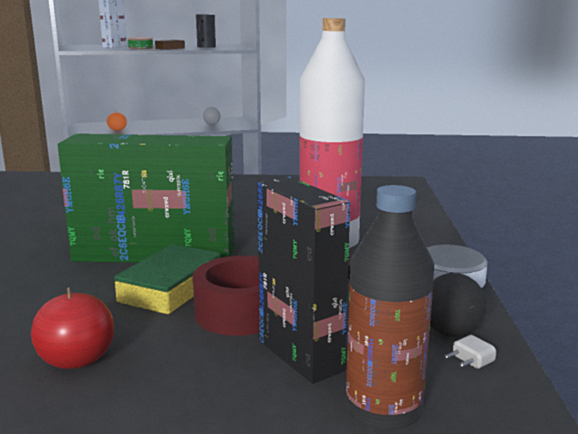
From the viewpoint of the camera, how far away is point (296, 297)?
0.585 metres

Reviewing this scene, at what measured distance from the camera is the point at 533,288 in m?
2.412

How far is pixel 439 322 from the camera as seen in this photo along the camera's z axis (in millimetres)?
646

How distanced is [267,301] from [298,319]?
2.20 inches

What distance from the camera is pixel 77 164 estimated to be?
821 mm

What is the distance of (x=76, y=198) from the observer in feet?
2.741

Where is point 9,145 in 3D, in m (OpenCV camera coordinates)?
(-1.013, -0.257, 2.386)

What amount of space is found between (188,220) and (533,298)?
1.846 meters

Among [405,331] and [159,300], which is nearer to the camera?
[405,331]

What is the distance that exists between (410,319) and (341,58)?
1.454ft

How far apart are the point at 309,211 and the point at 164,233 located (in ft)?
1.161

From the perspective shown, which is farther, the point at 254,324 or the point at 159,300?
the point at 159,300

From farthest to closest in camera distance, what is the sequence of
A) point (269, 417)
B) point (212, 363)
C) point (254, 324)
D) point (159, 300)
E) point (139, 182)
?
point (139, 182) → point (159, 300) → point (254, 324) → point (212, 363) → point (269, 417)

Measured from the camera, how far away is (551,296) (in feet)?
7.703

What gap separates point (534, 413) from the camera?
54.3cm

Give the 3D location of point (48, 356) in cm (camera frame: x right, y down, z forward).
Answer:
(-21.7, 12.6, 59.3)

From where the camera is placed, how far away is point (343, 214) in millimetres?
553
